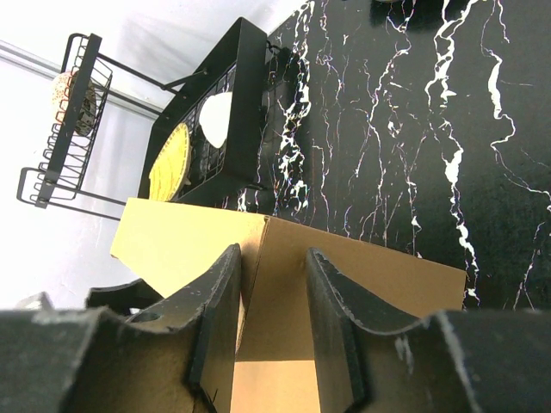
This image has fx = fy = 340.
> Is the box at [169, 243] found on the right side of the jaws from the camera's view? Format: JSON
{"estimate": false}
> What is the forward (approach-axis) distance from the jaw tips to the box at [169, 243], in m? Round it. Format: JSON
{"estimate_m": 0.05}
